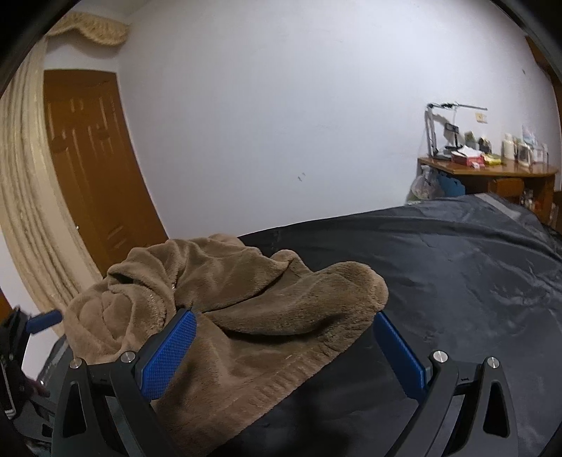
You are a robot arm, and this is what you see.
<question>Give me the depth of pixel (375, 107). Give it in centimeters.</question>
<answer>121.0cm</answer>
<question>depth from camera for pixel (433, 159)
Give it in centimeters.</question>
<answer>127.8cm</answer>
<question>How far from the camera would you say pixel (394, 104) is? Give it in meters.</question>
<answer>1.180m</answer>
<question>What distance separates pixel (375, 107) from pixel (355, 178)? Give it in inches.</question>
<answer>22.5in</answer>
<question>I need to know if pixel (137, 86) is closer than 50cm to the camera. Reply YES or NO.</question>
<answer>NO</answer>
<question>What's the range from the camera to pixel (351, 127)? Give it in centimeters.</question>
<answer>130.3cm</answer>
